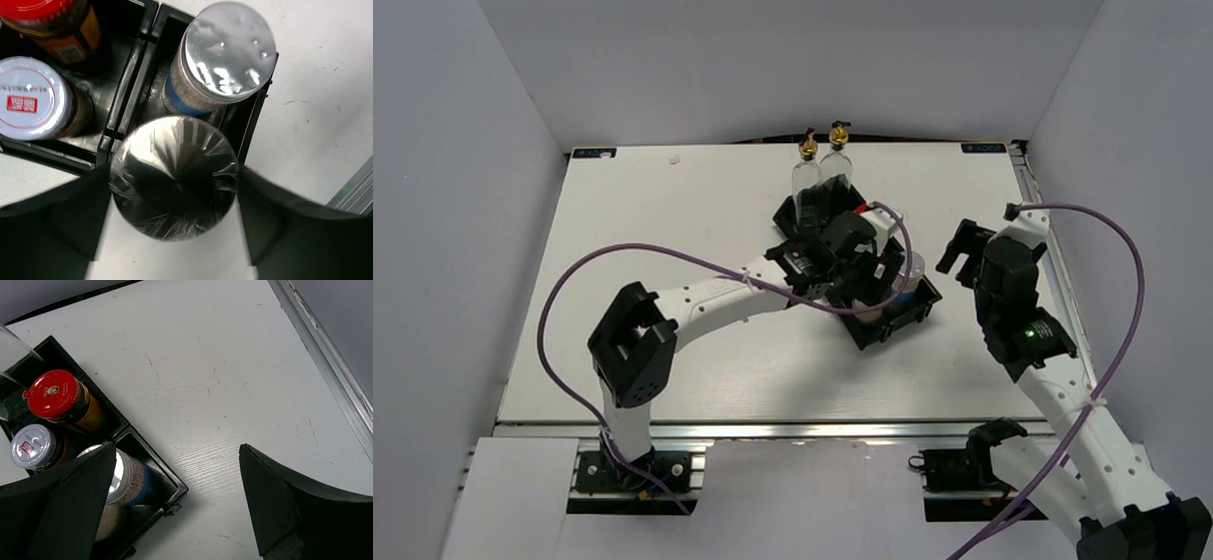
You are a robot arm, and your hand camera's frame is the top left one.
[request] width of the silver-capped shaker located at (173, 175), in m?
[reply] About 0.067 m.
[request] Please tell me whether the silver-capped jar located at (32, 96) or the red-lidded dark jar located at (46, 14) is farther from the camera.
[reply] The silver-capped jar.
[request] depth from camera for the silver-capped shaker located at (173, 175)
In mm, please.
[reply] About 116 mm.
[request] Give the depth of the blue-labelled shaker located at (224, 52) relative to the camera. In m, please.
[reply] About 0.132 m.
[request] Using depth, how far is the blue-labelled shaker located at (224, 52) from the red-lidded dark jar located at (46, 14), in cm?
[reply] About 10.8 cm.
